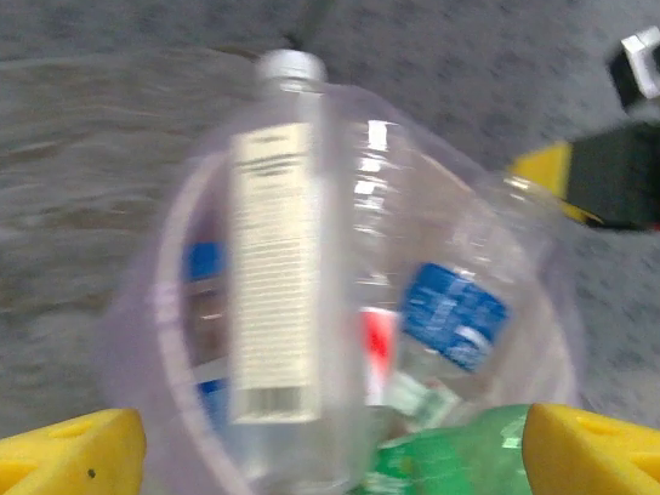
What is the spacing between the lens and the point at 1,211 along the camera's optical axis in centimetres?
46.1

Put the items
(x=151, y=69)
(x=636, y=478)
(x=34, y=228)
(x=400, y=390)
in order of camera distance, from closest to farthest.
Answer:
(x=636, y=478)
(x=400, y=390)
(x=34, y=228)
(x=151, y=69)

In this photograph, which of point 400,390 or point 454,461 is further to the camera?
point 400,390

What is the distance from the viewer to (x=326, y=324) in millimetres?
194

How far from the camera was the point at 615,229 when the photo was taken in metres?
0.31

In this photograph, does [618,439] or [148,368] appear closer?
[618,439]

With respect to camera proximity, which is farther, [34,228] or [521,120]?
[521,120]

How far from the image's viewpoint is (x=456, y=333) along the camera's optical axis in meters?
0.28

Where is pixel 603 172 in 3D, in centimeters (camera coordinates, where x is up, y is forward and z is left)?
(4.5, 28.7, -16.5)

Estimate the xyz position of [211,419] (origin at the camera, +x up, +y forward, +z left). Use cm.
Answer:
(-6.8, 18.6, 4.7)

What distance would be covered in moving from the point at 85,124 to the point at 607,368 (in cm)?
81.8

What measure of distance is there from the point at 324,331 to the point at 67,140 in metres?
0.48

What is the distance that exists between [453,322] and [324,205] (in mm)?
120

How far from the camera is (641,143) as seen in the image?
28.0 cm

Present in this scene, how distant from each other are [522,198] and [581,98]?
16.14 inches

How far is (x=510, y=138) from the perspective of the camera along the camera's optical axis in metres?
0.72

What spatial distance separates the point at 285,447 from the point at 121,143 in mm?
490

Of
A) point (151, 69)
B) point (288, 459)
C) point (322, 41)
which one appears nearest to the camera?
point (288, 459)

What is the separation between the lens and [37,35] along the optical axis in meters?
0.56

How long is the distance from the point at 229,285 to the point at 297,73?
113 millimetres

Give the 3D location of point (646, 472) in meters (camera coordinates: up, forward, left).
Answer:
(-0.032, 0.066, -0.045)

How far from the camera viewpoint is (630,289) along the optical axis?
26.84 inches

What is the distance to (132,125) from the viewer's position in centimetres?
58.9
